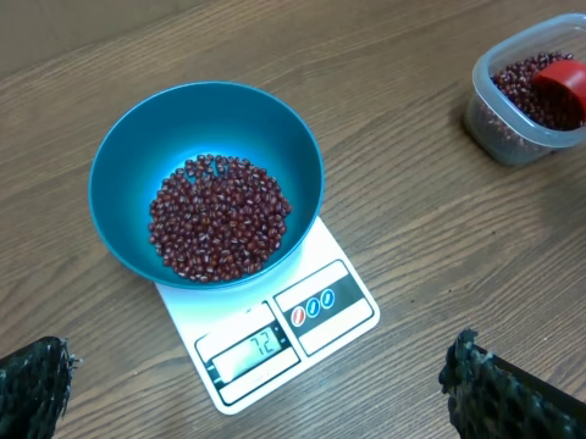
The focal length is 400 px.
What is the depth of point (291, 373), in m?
0.310
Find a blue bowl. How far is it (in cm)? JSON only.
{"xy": [205, 117], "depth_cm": 33.8}
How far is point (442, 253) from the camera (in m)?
0.365
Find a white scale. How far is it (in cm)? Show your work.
Position in the image: (263, 328)
Endpoints: (188, 353), (354, 270)
Size in pixels = √((354 − 188)² + (353 − 270)²) = 186 px
Real size ≈ 15.2 cm
Distance from the camera = focal length × real size ÷ size in pixels = 400 × 15.2 ÷ 186 = 32.7 cm
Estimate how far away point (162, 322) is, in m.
0.340
